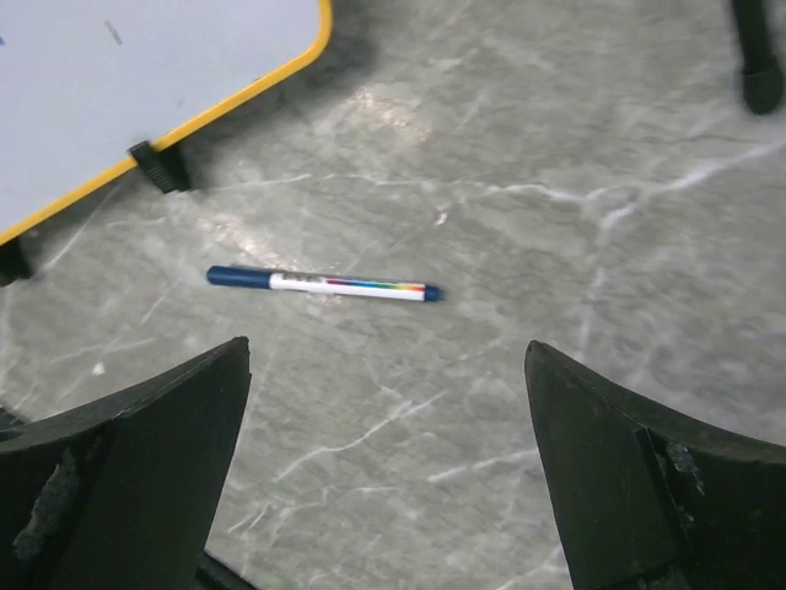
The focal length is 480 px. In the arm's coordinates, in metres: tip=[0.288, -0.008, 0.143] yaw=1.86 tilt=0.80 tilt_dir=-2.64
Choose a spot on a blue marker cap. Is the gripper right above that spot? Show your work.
Blue marker cap: at (219, 275)
Going straight down, the gripper lands at: (446, 304)
Error right in the picture ≈ -0.137 m
Error up in the picture ≈ 0.015 m
Picture right, in the arm's axes = (cos(yaw), sin(yaw)) = (cos(1.86), sin(1.86)) = (-0.285, 0.958)
Picture up, in the arm's axes = (-sin(yaw), cos(yaw)) = (-0.958, -0.285)
Move = error right · picture right + error up · picture up = -0.137 · (-0.285, 0.958) + 0.015 · (-0.958, -0.285) = (0.025, -0.136) m
Goal = tip + move = (0.288, -0.008) + (0.025, -0.136) = (0.313, -0.144) m
Length of the move = √(0.025² + (-0.136)²) = 0.138 m
Lined up (within 0.02 m)? 0.138 ≥ 0.02, so no
